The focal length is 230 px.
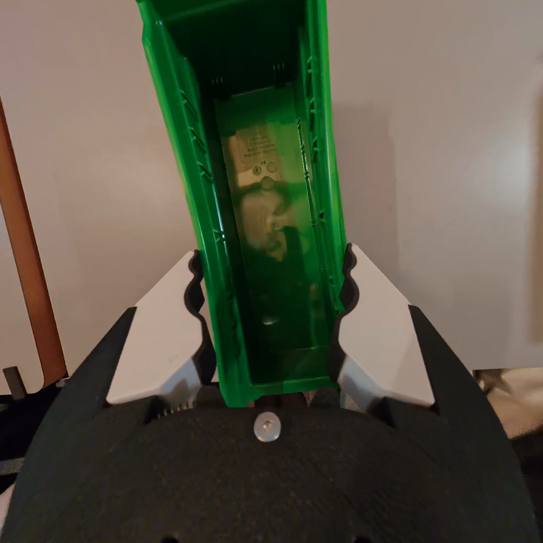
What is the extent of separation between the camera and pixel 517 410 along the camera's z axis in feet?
1.100

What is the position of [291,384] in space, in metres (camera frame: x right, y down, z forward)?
(0.017, 0.093, 0.186)

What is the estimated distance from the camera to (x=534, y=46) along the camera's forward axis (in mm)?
216

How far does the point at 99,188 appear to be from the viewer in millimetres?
268

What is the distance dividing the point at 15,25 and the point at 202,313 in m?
0.376

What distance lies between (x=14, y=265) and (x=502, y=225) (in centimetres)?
56.6

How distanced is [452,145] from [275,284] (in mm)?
231

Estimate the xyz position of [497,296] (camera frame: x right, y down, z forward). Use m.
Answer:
(0.250, 0.028, 0.252)

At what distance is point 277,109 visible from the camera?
20.5cm

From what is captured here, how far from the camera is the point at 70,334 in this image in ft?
0.981

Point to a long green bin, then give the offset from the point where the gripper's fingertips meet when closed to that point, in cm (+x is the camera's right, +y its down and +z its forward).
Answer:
(264,147), offset (-0.6, -9.9, 5.6)

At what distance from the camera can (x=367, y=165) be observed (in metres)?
0.243

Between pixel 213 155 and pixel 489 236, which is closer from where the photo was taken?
pixel 213 155

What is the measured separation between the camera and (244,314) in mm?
197

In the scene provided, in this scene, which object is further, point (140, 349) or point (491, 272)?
point (491, 272)

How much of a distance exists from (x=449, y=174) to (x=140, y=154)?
1.106 feet

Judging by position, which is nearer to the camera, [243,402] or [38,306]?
[243,402]

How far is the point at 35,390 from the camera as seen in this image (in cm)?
30.6
